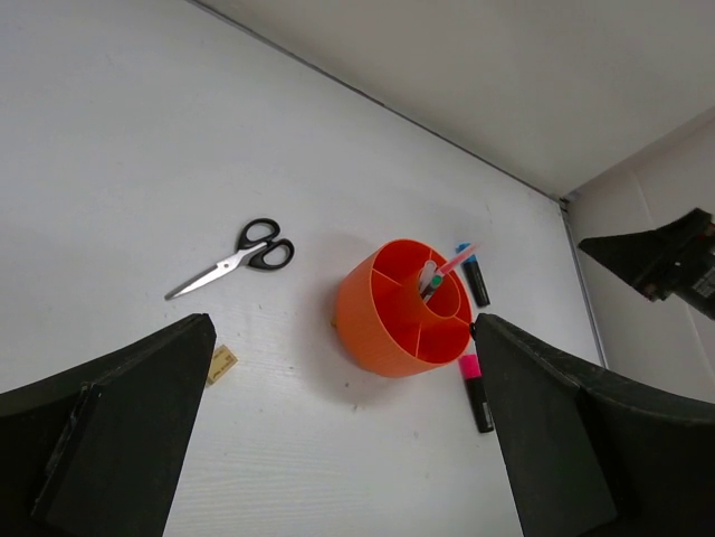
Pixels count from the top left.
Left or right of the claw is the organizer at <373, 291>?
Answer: right
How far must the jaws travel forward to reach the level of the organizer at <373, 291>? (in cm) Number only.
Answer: 20.7
